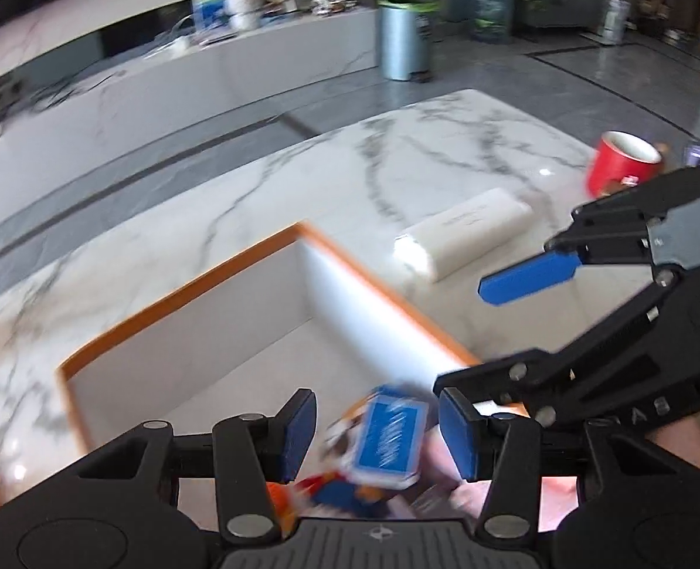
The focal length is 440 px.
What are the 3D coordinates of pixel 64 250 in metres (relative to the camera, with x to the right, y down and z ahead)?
(-0.899, -0.112, 1.160)

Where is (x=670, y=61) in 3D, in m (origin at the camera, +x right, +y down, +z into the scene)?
(2.791, -2.014, 2.709)

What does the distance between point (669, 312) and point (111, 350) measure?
1.020 ft

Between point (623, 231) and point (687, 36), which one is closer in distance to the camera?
point (623, 231)

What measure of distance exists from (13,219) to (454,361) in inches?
69.37

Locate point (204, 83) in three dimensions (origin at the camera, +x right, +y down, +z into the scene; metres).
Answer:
(-0.588, -0.802, 1.550)

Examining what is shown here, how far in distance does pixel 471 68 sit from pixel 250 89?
3.766 ft

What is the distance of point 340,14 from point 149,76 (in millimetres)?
898

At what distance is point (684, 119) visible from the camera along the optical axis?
5.908ft

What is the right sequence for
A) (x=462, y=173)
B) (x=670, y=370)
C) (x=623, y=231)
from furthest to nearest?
(x=462, y=173) > (x=623, y=231) > (x=670, y=370)

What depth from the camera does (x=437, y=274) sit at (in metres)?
0.43

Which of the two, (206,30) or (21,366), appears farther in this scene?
(206,30)

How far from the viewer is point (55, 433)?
1.079 ft

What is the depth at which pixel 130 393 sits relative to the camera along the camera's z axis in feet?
0.98

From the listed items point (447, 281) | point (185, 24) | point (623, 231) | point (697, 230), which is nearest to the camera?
point (697, 230)

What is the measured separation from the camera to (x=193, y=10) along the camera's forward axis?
5.089 feet

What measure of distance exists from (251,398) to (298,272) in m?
0.11

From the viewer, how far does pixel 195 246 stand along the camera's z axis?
1.621 feet

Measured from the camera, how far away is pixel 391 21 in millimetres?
1671

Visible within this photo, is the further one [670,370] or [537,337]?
[537,337]

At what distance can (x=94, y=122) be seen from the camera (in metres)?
1.36

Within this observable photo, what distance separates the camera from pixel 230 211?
53.7 centimetres

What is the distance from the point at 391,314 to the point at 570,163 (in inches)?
19.23
